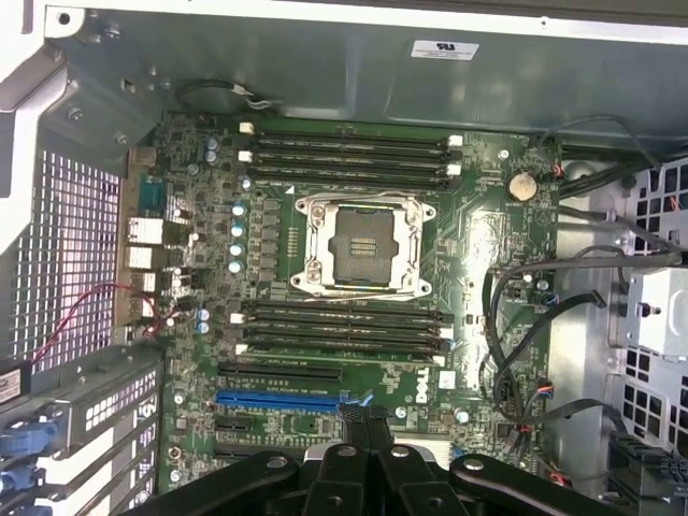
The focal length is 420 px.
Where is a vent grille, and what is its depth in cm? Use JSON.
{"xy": [68, 244], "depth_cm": 23.1}
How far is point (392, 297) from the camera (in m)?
0.32
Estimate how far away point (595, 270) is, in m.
0.33
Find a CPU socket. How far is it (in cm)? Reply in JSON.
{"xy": [363, 239], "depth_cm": 31.5}
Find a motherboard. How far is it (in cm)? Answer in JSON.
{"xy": [320, 253], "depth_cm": 31.2}
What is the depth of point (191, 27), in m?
0.18
